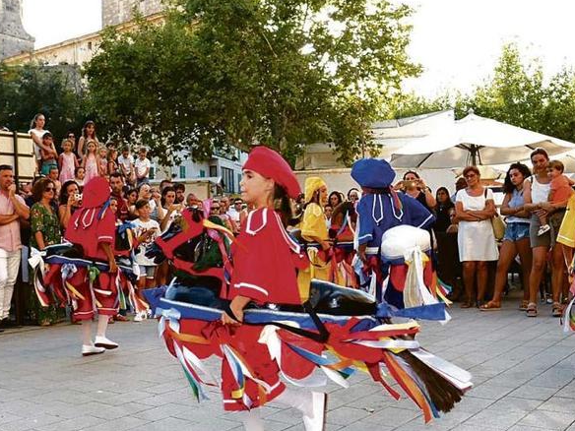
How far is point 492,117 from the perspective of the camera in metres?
42.5

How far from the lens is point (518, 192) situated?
1095cm

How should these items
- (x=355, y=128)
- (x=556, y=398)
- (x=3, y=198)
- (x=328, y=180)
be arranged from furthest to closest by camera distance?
(x=355, y=128), (x=328, y=180), (x=3, y=198), (x=556, y=398)

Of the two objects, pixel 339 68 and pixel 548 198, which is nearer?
pixel 548 198

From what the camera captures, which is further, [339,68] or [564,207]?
[339,68]

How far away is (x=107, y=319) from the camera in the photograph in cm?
823

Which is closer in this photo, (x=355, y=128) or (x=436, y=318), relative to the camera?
(x=436, y=318)

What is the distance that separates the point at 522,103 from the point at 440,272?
32.6 metres

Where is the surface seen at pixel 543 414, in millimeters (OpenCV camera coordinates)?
(1735, 1356, 5177)

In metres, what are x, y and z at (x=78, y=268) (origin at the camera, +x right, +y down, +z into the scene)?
(-2.25, 0.57, 7.88)

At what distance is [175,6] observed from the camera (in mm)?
35780

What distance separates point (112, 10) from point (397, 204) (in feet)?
241

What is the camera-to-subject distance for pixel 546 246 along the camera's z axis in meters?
10.3

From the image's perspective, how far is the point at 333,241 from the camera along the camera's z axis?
32.6 feet

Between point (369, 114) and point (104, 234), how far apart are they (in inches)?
975

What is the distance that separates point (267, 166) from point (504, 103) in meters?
41.8

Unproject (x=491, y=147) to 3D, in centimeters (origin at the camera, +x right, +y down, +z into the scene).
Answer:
(365, -123, 1352)

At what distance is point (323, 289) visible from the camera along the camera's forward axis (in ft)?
13.4

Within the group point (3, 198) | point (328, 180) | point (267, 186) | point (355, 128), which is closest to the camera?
point (267, 186)

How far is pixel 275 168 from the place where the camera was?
13.1 ft

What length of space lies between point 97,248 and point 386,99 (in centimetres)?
2578

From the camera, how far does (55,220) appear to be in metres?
9.92

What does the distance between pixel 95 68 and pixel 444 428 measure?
1082 inches
